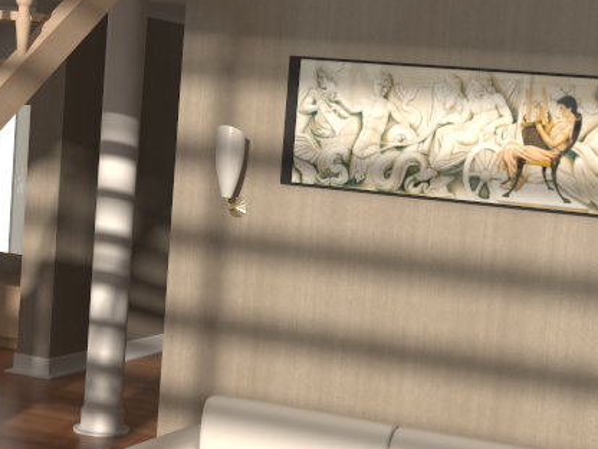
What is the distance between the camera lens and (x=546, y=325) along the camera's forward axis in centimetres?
450

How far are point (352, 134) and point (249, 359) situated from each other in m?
0.98

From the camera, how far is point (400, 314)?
475 centimetres

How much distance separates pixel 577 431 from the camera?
4.47 metres

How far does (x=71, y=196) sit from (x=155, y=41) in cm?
137

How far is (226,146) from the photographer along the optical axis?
4.87m

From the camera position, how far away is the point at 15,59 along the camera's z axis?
427cm

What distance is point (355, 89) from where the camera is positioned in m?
4.78

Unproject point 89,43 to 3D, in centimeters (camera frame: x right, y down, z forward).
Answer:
(-132, -115, 830)

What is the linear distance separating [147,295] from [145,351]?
1.33ft

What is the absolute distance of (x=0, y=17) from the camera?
4.45 metres

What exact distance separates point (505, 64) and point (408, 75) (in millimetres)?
366

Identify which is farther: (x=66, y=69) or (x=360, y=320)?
(x=66, y=69)

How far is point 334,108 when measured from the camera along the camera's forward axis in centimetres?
483

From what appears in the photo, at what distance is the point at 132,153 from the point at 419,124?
2.51 m

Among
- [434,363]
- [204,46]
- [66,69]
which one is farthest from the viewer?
[66,69]

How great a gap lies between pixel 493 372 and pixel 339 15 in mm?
1450

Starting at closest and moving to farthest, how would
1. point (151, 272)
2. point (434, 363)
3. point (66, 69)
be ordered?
point (434, 363), point (66, 69), point (151, 272)

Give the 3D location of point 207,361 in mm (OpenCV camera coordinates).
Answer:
(-362, 549, 5122)

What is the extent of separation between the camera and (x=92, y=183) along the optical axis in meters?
8.48

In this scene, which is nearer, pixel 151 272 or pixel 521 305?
pixel 521 305

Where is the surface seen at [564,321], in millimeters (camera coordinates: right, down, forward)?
(945, 346, 4478)

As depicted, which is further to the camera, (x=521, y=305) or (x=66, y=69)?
(x=66, y=69)
